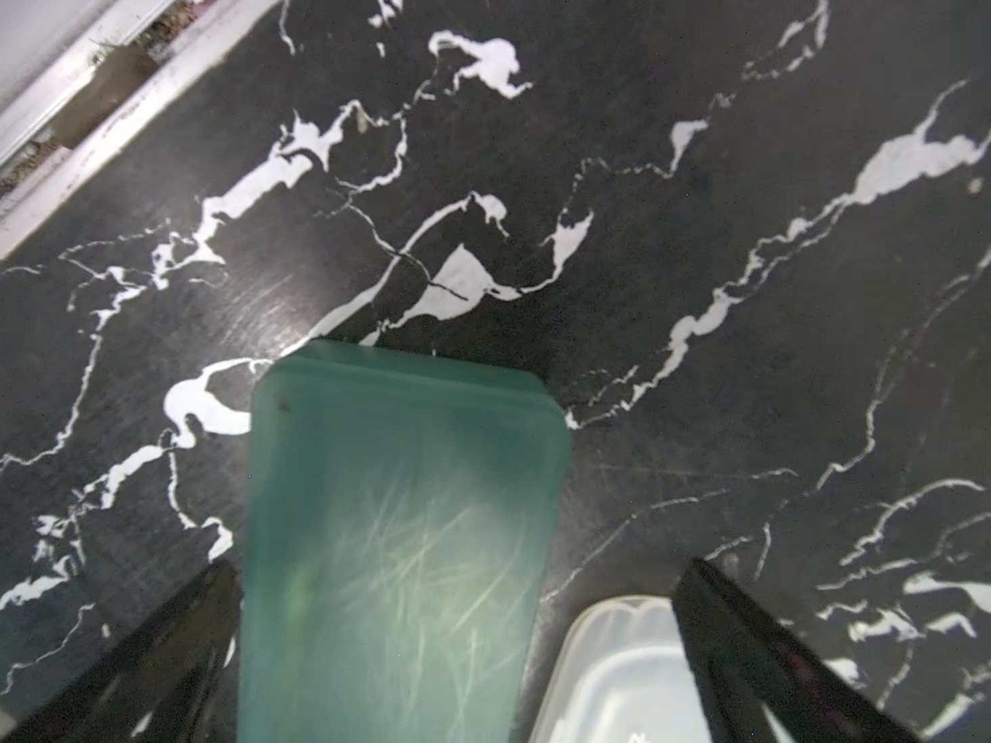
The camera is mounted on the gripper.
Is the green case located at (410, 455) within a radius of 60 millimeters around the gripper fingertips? Yes
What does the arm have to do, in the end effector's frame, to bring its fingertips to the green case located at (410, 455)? Left: 11 millimeters; up: 23 millimeters; forward: 11 millimeters
